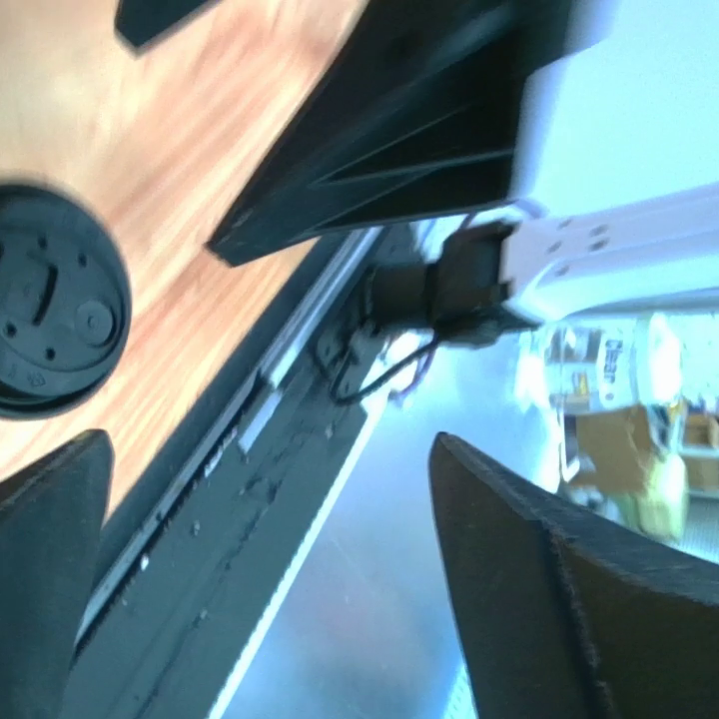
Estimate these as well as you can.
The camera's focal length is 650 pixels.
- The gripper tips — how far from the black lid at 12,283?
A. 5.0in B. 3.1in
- A
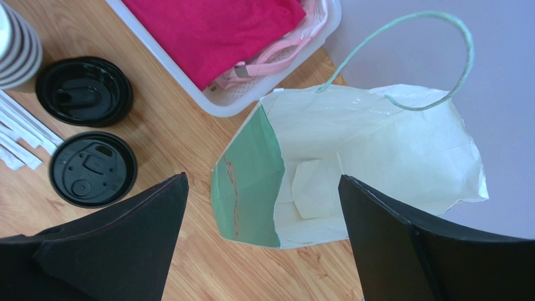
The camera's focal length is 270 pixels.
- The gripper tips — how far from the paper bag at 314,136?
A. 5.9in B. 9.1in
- B
